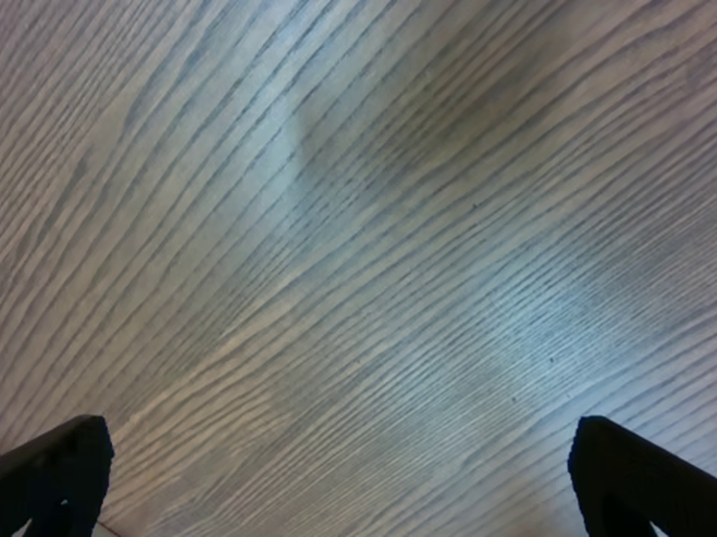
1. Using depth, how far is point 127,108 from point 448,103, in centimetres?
The distance is about 15.6 centimetres.
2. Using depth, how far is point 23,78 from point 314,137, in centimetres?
The distance is about 14.7 centimetres.
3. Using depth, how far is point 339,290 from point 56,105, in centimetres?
The distance is about 17.3 centimetres.
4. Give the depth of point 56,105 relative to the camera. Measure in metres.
The depth is 0.233 metres.
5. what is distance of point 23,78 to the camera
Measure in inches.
It's roughly 9.0 inches from the lens.
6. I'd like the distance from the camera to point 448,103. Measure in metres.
It's roughly 0.228 metres from the lens.
